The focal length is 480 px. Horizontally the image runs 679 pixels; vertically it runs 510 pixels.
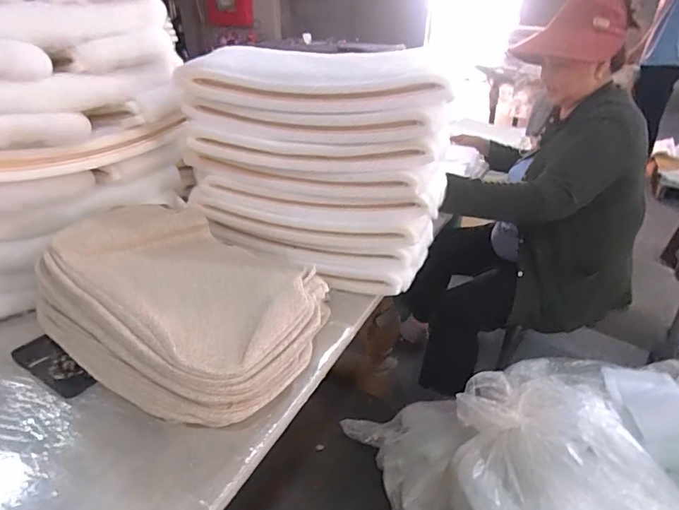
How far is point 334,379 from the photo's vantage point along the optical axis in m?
1.687

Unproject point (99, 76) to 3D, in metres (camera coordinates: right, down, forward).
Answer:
(-0.411, -0.306, 0.819)

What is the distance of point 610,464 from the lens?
822 millimetres

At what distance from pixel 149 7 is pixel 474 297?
45.41 inches

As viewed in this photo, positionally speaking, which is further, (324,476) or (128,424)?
(324,476)

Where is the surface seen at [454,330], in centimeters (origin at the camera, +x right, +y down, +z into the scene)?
(36.3, 23.8, 151.1)

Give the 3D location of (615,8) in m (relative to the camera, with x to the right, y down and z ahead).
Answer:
(0.653, -0.584, 1.130)

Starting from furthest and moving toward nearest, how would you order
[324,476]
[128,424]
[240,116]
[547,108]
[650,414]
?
[324,476] → [547,108] → [650,414] → [240,116] → [128,424]

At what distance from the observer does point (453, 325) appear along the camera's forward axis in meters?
1.518

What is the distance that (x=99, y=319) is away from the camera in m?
0.643

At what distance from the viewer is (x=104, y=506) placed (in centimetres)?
56.0

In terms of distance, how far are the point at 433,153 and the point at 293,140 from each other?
0.240m

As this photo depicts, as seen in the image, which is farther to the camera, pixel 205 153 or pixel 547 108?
pixel 547 108

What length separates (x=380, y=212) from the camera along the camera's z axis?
0.865m

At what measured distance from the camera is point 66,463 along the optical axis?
2.006 feet

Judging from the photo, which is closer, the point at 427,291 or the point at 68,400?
the point at 68,400

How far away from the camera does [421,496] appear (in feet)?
3.646

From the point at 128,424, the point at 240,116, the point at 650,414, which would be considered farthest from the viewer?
the point at 650,414

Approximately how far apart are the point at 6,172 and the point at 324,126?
499mm

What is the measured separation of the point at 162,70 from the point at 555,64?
95.4 cm

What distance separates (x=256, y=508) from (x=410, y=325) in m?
0.857

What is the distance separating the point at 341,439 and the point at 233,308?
3.488 feet

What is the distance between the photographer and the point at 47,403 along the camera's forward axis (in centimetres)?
68.9
